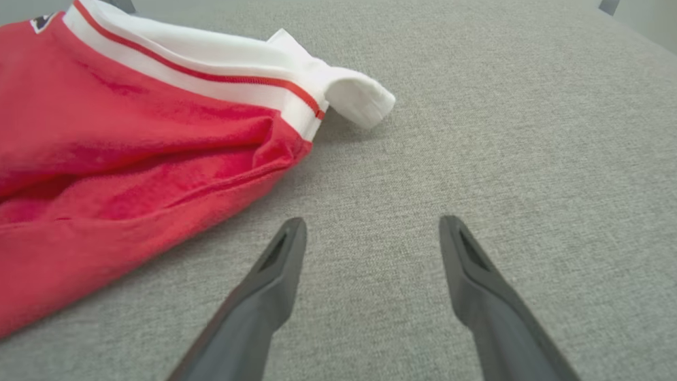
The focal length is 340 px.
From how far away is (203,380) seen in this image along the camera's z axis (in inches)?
2.27

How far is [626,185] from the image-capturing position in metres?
0.154

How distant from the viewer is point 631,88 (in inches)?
8.24

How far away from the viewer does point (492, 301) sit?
7.2 centimetres

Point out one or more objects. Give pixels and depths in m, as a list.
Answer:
- garment [79, 160]: 0.139 m

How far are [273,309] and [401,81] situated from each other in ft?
0.566

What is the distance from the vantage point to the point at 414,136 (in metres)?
0.177

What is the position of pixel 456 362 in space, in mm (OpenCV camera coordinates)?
(39, 58, 108)

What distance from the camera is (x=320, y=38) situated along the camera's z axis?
252mm

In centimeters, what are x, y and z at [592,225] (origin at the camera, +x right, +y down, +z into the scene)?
(11.3, 1.5, 14.0)

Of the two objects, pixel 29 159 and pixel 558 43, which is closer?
pixel 29 159

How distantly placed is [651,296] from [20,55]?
12.03 inches

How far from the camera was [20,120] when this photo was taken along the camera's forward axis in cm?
14.1

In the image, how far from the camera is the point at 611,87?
0.209m

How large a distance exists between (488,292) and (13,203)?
182 millimetres

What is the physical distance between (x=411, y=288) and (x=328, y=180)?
63 mm

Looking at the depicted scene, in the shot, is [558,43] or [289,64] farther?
[558,43]
